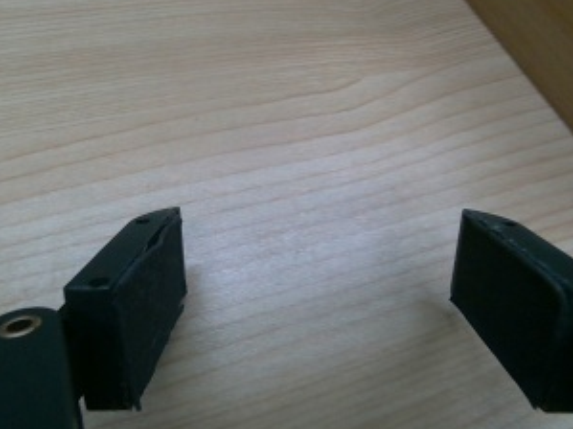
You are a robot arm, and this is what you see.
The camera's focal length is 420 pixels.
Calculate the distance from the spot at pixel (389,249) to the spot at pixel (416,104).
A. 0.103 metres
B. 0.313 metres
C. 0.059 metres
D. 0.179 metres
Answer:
C
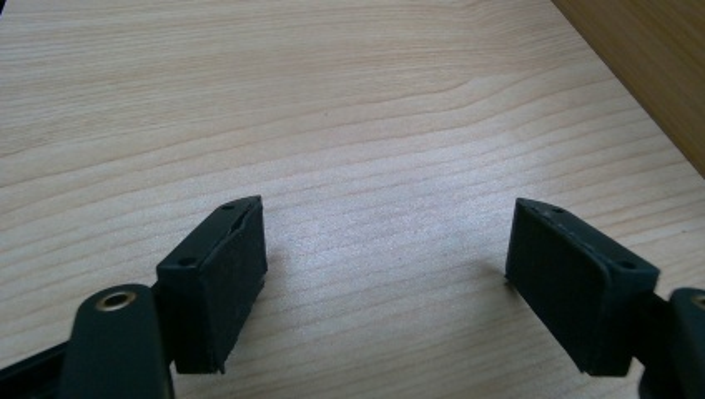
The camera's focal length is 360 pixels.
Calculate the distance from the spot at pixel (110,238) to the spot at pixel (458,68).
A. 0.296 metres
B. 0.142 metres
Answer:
B
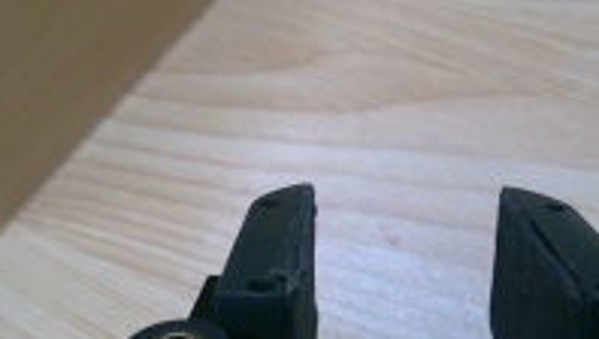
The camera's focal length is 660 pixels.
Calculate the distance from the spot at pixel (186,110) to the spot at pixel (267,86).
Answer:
0.024 metres
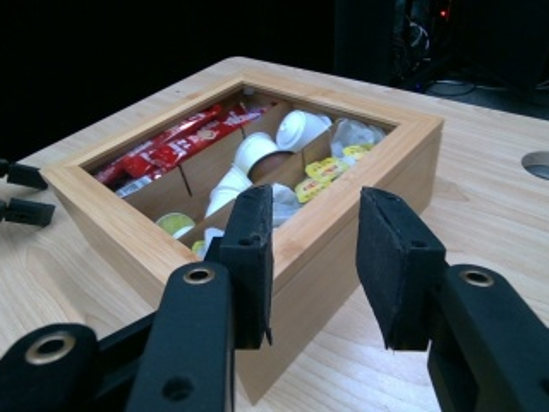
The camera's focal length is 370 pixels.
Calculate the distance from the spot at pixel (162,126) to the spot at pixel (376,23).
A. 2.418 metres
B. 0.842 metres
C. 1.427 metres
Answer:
C
